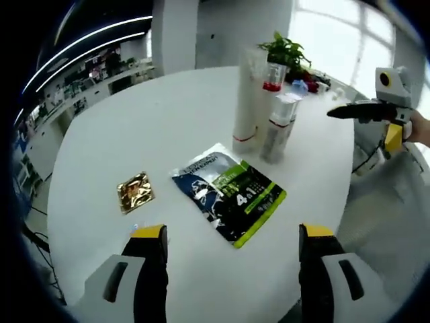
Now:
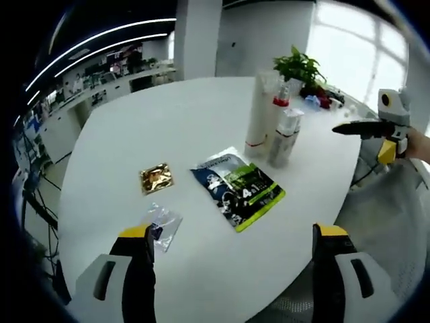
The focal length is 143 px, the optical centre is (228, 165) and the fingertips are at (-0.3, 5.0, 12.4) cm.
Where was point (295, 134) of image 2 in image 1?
[291, 123]
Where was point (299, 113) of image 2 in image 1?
[296, 98]
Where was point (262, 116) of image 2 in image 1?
[251, 104]
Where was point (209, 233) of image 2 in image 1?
[201, 254]
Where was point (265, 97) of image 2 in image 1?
[254, 83]
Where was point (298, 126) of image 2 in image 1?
[294, 114]
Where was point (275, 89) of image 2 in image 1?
[264, 72]
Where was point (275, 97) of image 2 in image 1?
[265, 82]
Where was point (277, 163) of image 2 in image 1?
[271, 158]
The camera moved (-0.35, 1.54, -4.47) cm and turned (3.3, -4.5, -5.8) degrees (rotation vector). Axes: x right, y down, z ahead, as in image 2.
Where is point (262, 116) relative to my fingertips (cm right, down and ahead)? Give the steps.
Match in image 1: (251, 104)
Lens distortion: small
With the camera's turn undone = (251, 104) rotated by (-3.3, 4.5, 5.8) degrees = (268, 116)
Disparity in x = 268 - 262 = 6 px, too small to triangulate
Depth ~ 24.6 cm
Right of the camera ~ 6.2 cm
Down from the camera ~ -9.2 cm
From the fingertips = (right, down, depth) - fingertips = (6.2, -9.2, 24.6) - (-0.3, 5.0, 12.4) = (6.5, -14.2, 12.2) cm
Would the fingertips close on that exact spot? no
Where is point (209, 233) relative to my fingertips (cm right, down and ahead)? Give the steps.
Match in image 1: (201, 254)
Lens distortion: too large to triangulate
Depth ~ 18.7 cm
Right of the camera ~ -2.8 cm
Down from the camera ~ 9.7 cm
From the fingertips = (right, down, depth) - fingertips = (-2.8, 9.7, 18.7) - (-0.3, 5.0, 12.4) = (-2.5, 4.7, 6.3) cm
Would the fingertips close on that exact spot? no
